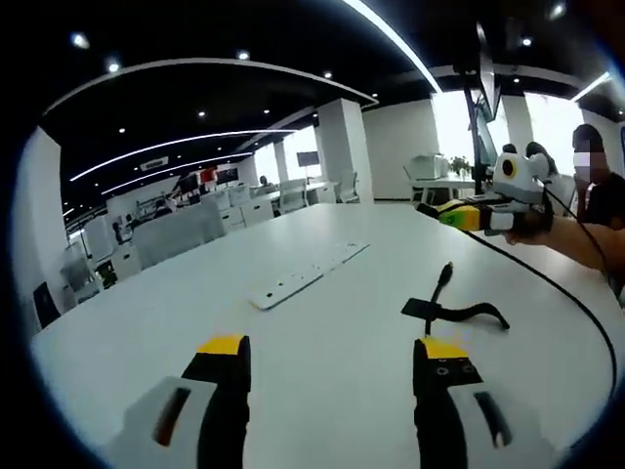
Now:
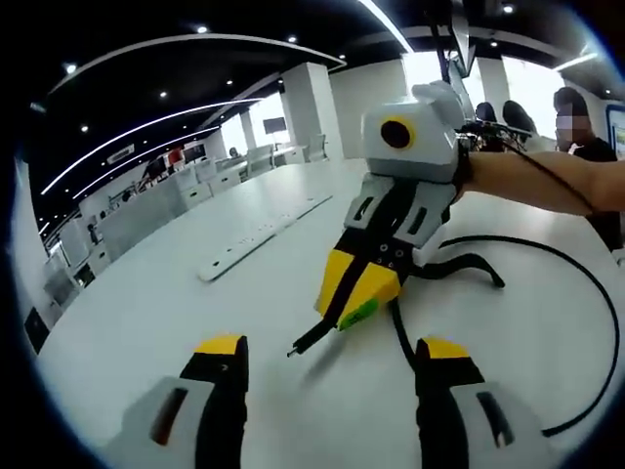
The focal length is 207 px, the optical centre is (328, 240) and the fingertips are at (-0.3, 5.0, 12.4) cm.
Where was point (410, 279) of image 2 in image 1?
[436, 323]
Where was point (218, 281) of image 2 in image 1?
[271, 312]
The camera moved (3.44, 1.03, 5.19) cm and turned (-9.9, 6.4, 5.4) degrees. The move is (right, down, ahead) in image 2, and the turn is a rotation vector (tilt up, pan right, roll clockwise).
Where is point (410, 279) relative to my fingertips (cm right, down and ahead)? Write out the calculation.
In image 1: (436, 323)
Lens distortion: too large to triangulate
Depth by eye ≈ 17.5 cm
Right of the camera ≈ 7.4 cm
Down from the camera ≈ 3.6 cm
From the fingertips = (right, down, depth) − fingertips = (7.4, 3.6, 17.5) − (-0.3, 5.0, 12.4) = (7.7, -1.4, 5.1) cm
If I closed now, would that point be between the fingertips? no
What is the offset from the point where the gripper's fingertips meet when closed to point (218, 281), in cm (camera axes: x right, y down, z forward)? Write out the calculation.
In image 1: (271, 312)
Lens distortion: too large to triangulate
Depth by eye ≈ 22.8 cm
Right of the camera ≈ -13.8 cm
Down from the camera ≈ 5.1 cm
From the fingertips = (right, down, depth) − fingertips = (-13.8, 5.1, 22.8) − (-0.3, 5.0, 12.4) = (-13.5, 0.1, 10.4) cm
If I closed now, would that point be between the fingertips? no
